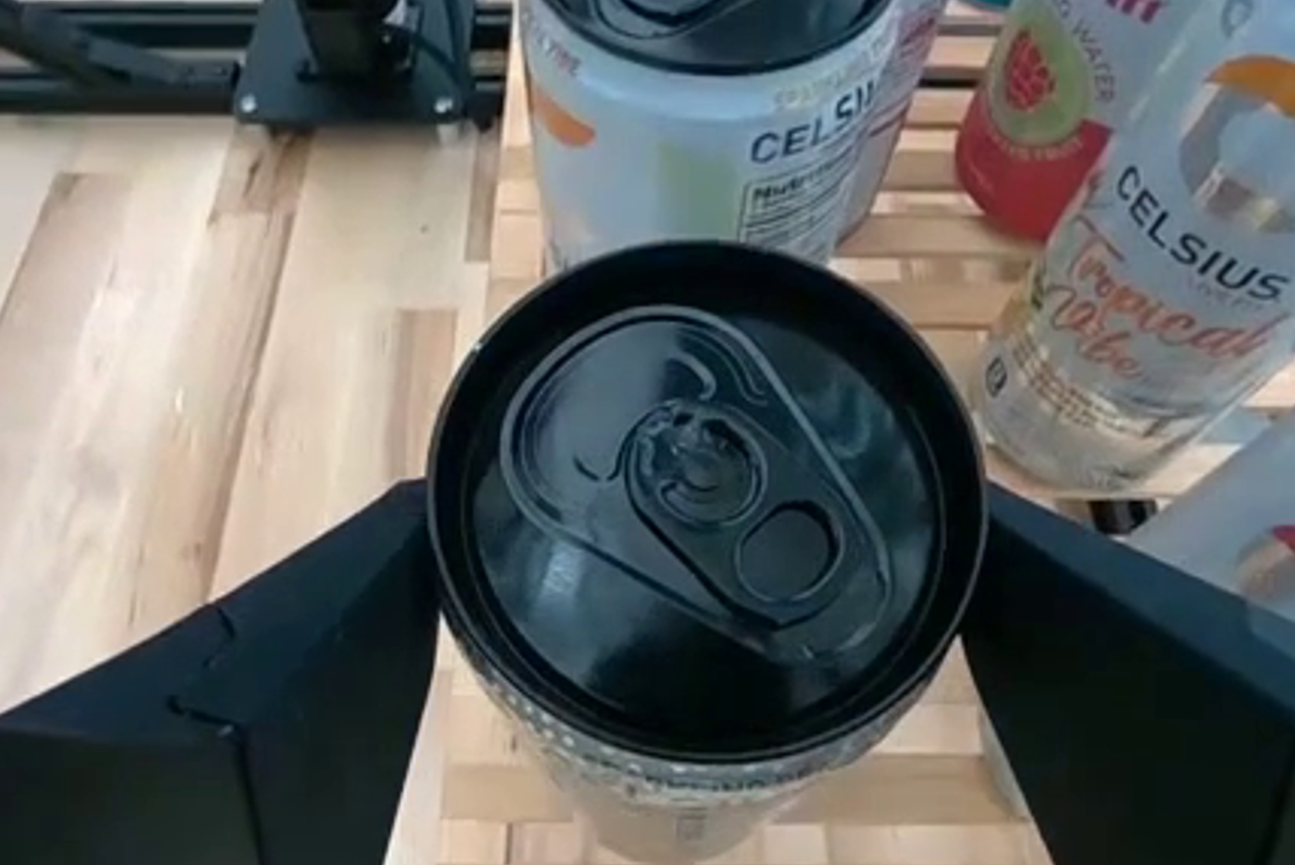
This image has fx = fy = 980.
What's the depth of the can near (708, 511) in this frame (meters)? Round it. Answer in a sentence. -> Measured from the camera, the can near (708, 511) is 0.09 m away.
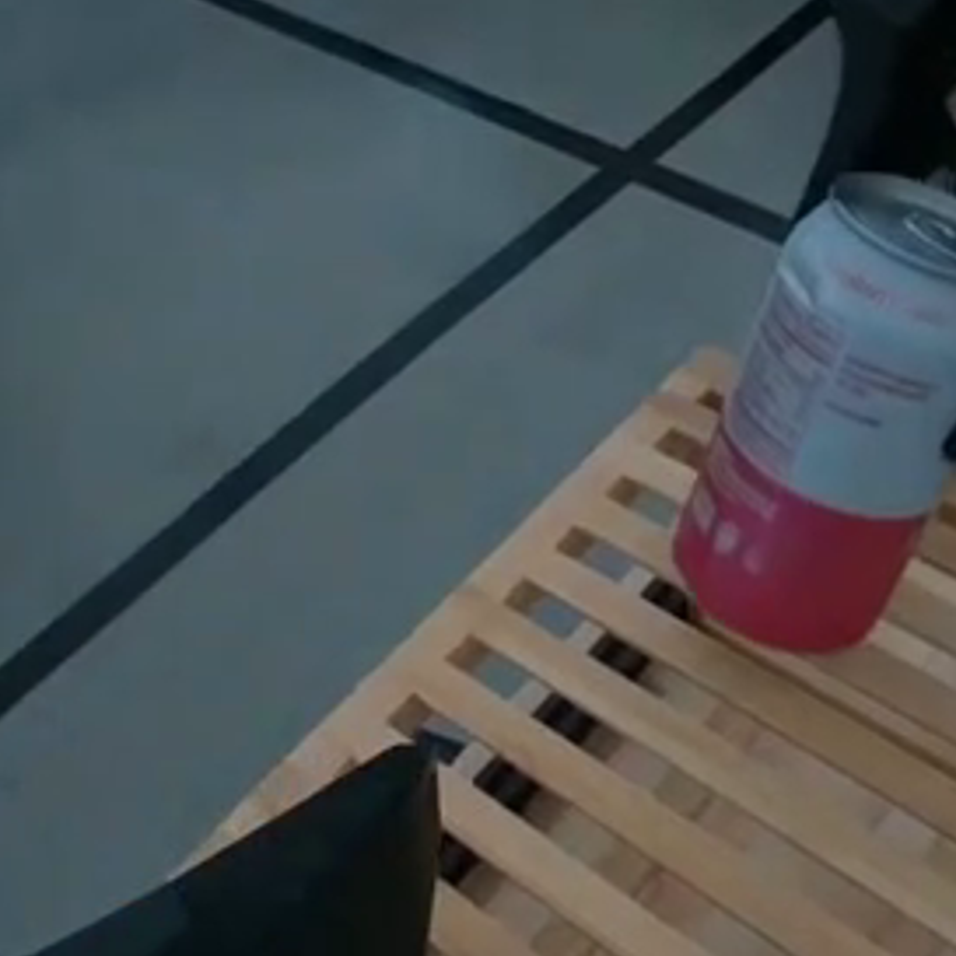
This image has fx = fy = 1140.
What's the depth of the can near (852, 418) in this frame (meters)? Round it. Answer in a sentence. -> Measured from the camera, the can near (852, 418) is 0.28 m away.
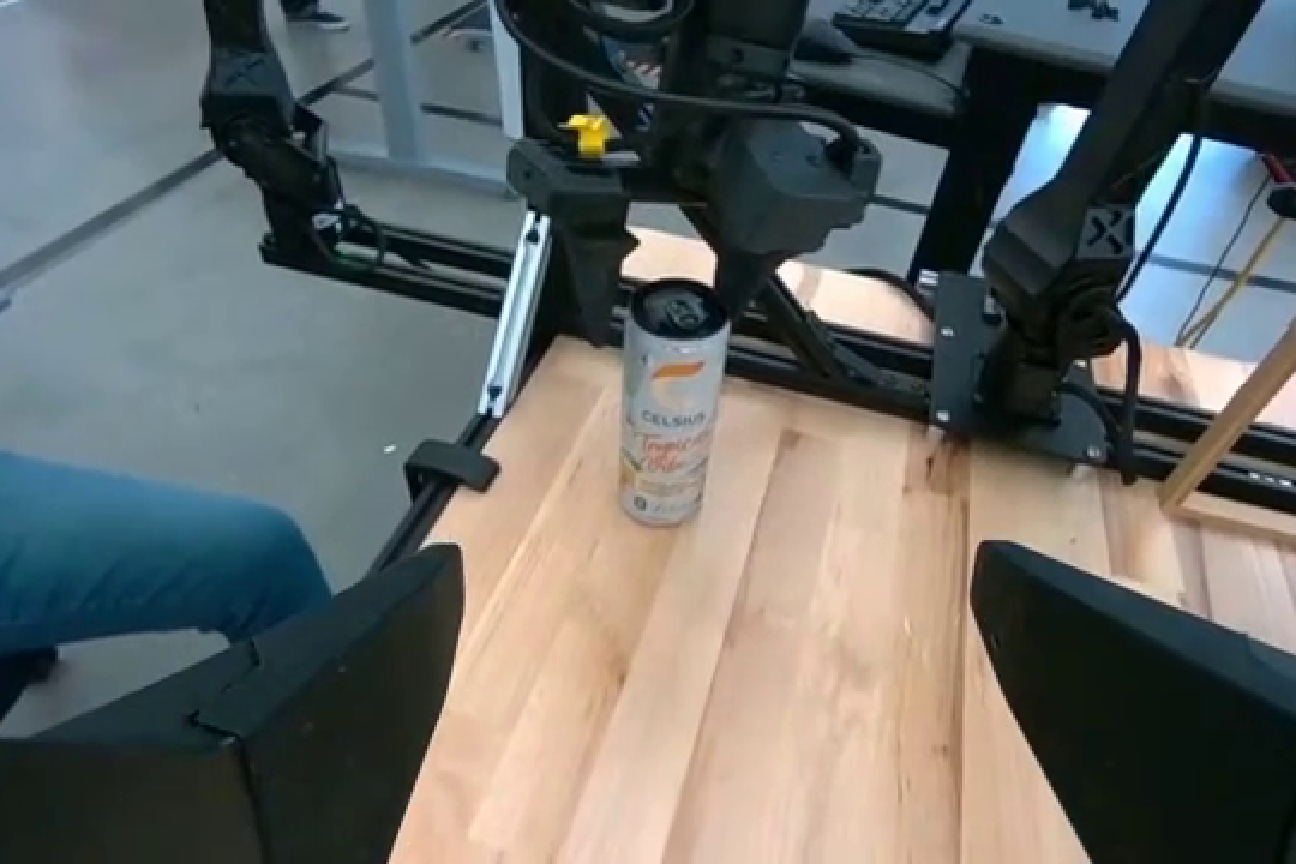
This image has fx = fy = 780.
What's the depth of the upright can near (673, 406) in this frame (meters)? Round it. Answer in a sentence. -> Measured from the camera, the upright can near (673, 406) is 0.43 m away.
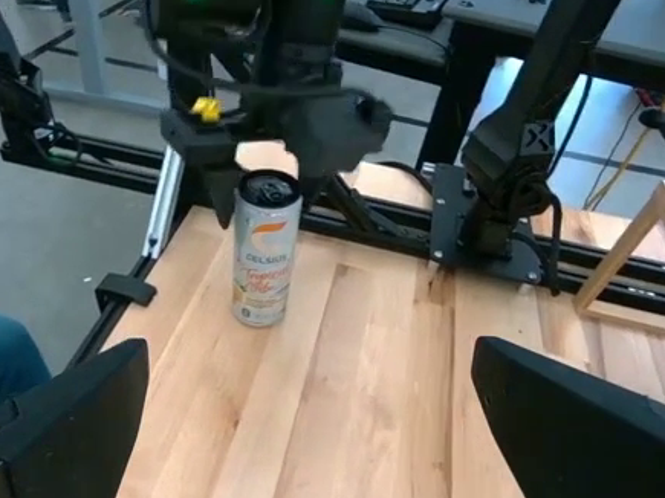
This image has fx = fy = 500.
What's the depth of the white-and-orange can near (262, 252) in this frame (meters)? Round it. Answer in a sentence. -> Measured from the camera, the white-and-orange can near (262, 252) is 0.43 m away.
